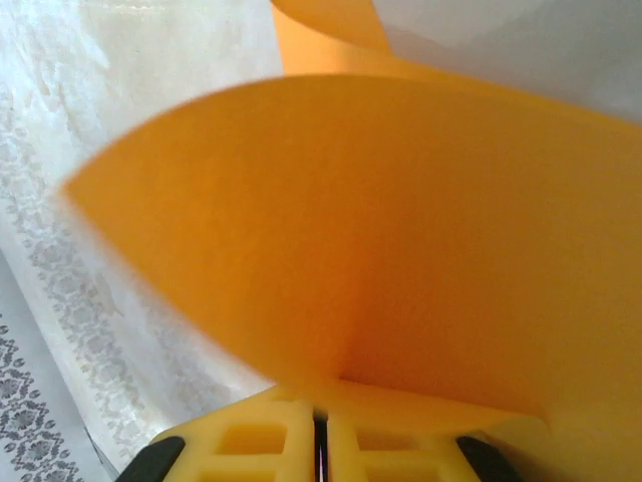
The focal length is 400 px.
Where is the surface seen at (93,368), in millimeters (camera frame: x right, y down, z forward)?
(-209, 113, 359)

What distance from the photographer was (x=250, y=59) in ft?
0.24

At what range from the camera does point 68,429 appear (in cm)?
67.3

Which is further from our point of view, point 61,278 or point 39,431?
point 39,431

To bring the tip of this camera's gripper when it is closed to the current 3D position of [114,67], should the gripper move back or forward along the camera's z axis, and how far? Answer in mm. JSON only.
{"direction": "forward", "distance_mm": 20}

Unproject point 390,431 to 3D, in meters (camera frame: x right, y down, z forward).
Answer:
(0.012, 0.033, 0.070)

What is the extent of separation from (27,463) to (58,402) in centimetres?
9.7

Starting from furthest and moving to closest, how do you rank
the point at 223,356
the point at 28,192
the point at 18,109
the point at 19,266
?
the point at 19,266 > the point at 28,192 > the point at 18,109 > the point at 223,356

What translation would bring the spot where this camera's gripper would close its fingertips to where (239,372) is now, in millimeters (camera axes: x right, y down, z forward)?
(-27, 6, 34)

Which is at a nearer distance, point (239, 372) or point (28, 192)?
point (239, 372)

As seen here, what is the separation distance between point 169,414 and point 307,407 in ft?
0.58

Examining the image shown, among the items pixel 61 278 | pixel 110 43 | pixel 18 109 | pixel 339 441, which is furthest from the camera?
pixel 61 278

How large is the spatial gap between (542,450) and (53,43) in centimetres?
18.4

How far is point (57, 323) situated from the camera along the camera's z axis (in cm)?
43.3

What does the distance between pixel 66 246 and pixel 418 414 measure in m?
0.26

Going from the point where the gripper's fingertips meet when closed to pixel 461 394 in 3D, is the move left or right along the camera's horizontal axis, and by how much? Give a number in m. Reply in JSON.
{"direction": "right", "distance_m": 0.024}

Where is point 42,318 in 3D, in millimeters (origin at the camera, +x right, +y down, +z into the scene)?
(-397, 105, 556)

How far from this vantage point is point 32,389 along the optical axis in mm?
642

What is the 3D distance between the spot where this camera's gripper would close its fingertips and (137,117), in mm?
93

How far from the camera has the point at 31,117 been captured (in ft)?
0.64

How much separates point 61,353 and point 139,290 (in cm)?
46.4

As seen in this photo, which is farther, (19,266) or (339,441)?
(19,266)

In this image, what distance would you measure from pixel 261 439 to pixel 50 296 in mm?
419

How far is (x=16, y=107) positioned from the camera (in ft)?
0.69

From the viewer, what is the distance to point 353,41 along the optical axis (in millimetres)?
57

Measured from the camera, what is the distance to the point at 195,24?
0.08 meters

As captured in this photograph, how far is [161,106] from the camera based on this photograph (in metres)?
0.10
